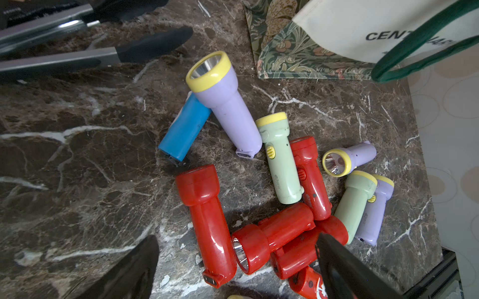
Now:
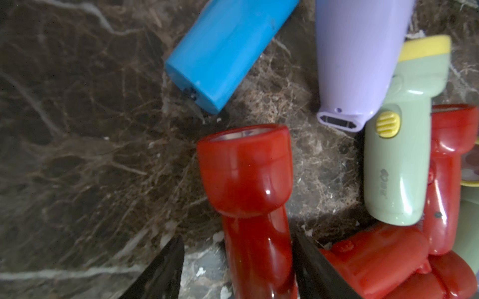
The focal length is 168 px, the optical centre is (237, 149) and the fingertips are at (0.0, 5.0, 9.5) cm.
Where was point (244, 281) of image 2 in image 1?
[201, 240]
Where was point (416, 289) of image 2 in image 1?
[311, 241]
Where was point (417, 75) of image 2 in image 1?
[275, 129]
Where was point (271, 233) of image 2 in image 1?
[210, 210]
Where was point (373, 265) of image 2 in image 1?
[277, 228]
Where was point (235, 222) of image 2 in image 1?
[194, 208]
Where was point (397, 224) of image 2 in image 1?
[289, 203]
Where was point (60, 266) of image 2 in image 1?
[111, 246]
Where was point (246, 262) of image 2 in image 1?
[200, 228]
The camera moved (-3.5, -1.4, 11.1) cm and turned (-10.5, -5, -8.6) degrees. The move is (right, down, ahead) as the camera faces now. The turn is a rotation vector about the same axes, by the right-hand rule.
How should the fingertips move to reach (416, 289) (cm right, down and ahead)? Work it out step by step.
Same point in image 1: (311, 241)
Lens distortion: small
With the camera's turn undone = (311, 241) rotated by (10.5, 5, 8.6) degrees = (310, 217)
Parallax in x = 310 - 416 = -106 px
Pixels from centre = 310 - 237 = 73 px
Depth = (focal length × move right - pixels from centre × move ahead) / parallax = (168 × (-3.5) - 73 × 11.1) / (-106) = (-588 - 810.3) / (-106) = -1398.3 / (-106) = 13.2 cm
Right of the camera ≈ 14.2 cm
Down from the camera ≈ 10.4 cm
From the fingertips = (right, down, depth) - fingertips = (14.2, 10.4, 13.2) - (0.0, 5.0, 9.5) = (14.2, 5.4, 3.7) cm
Between the fingers? no
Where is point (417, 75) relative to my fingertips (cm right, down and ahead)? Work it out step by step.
Same point in image 1: (275, 129)
Lens distortion: small
With the camera's turn undone = (275, 129) rotated by (10.5, 5, 8.6) degrees = (298, 103)
Parallax in x = 298 - 417 = -119 px
Pixels from centre = 298 - 237 = 61 px
Depth = (focal length × move right - pixels from centre × move ahead) / parallax = (168 × (-3.5) - 61 × 11.1) / (-119) = (-588 - 677.1) / (-119) = -1265.1 / (-119) = 10.6 cm
Right of the camera ≈ 11.4 cm
Down from the camera ≈ -4.4 cm
From the fingertips = (right, down, depth) - fingertips = (11.4, -4.4, 10.6) - (0.0, 5.0, 9.5) = (11.4, -9.4, 1.1) cm
Between the fingers? no
